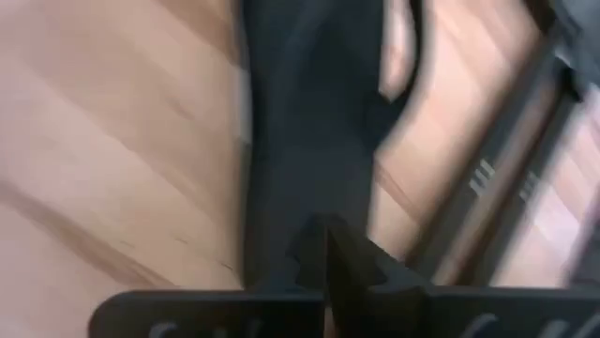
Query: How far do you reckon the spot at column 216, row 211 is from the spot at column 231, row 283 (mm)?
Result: 45 mm.
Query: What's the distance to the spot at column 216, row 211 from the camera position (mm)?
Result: 182 mm.
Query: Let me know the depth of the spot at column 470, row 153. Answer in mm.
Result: 275 mm.
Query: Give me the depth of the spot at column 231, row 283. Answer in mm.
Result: 185 mm.
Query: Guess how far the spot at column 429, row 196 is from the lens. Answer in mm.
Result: 253 mm.
